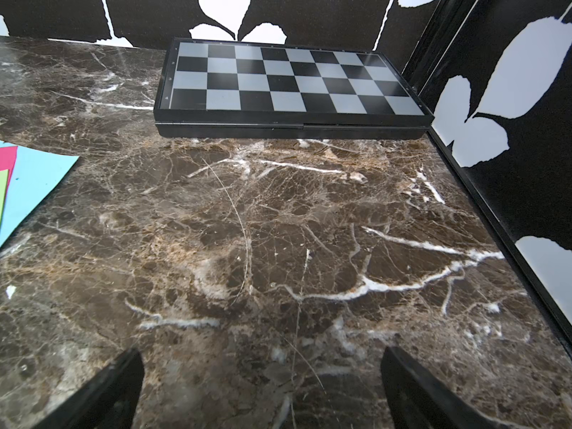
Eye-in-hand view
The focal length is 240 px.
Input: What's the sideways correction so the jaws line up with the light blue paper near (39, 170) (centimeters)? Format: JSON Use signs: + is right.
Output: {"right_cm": -18.5}
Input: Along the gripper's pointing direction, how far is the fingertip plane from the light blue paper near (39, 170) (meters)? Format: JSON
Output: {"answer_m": 0.133}
